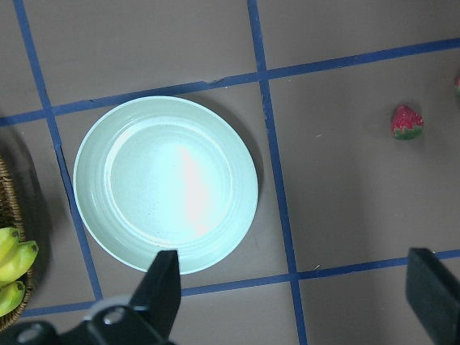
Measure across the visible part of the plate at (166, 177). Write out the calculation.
Actual size ≈ 19.9 cm
Opposite edges: (73, 178), (257, 190)
Size in the image = √((257 - 73)² + (190 - 178)²) = 184 px
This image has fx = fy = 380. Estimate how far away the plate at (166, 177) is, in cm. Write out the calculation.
Depth = focal length · actual size / size in the image = 380 · 19.9 / 184 = 41.1 cm
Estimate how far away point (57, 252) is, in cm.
45.1
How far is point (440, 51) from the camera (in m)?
0.396
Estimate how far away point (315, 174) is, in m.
0.426
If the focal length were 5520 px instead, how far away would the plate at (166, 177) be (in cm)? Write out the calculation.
Depth = focal length · actual size / size in the image = 5520 · 19.9 / 184 = 597.0 cm
